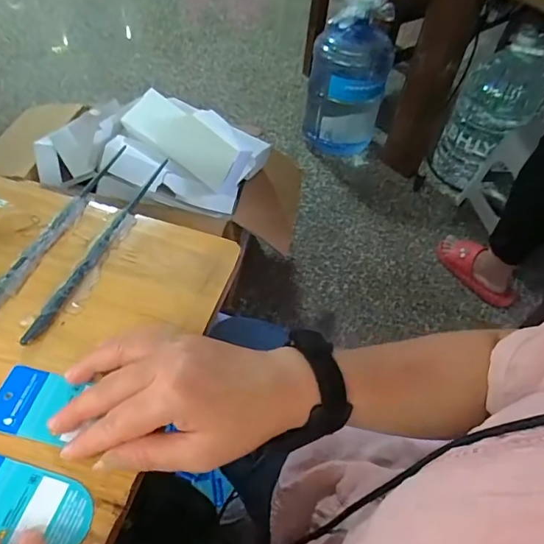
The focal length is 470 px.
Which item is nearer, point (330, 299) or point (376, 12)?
point (330, 299)

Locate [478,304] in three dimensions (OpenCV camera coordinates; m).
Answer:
(0.586, 0.093, 1.359)

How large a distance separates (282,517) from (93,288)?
11.43 inches

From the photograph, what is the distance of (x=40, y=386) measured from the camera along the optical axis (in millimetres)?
328

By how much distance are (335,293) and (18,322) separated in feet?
3.47

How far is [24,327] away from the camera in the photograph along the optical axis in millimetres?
356

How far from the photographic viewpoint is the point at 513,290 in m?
1.38

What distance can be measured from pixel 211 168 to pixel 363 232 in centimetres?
70.9

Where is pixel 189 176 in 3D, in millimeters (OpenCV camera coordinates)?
(-168, -194, 973)

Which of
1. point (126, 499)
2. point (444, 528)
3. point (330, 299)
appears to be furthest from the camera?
point (330, 299)

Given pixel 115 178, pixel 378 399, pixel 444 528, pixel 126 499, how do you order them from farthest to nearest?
pixel 115 178
pixel 378 399
pixel 126 499
pixel 444 528

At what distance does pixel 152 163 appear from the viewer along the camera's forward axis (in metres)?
0.97

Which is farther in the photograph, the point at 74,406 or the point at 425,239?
the point at 425,239

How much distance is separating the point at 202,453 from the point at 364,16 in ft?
5.14

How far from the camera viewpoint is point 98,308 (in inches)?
14.70

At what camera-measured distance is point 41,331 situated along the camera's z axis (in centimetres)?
35.2

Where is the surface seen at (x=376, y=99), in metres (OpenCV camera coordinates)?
(0.341, -0.563, 1.579)

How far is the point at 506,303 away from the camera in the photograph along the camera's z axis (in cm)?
134.9

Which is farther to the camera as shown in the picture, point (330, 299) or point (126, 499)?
point (330, 299)

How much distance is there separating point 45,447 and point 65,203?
227mm

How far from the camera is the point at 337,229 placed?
151.3cm

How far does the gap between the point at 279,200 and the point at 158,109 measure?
0.34 m

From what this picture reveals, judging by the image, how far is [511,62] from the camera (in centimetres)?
141.1
